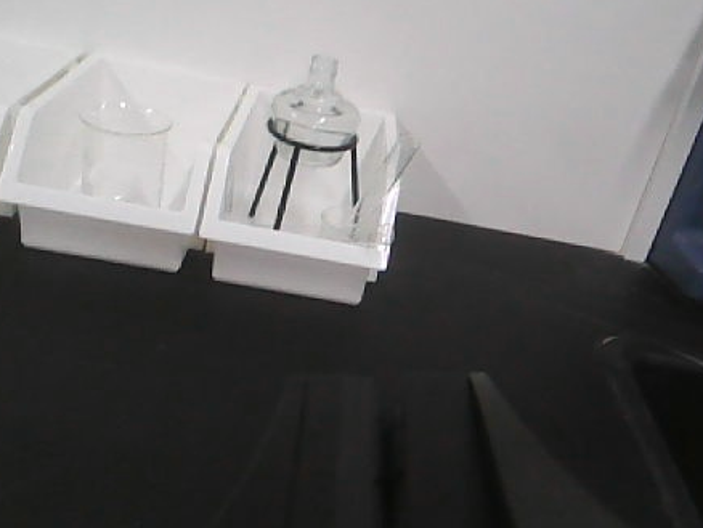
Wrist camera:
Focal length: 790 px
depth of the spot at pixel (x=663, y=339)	75.2 cm.
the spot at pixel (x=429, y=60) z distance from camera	80.3 cm.
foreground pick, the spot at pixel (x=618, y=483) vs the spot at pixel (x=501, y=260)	The spot at pixel (x=618, y=483).
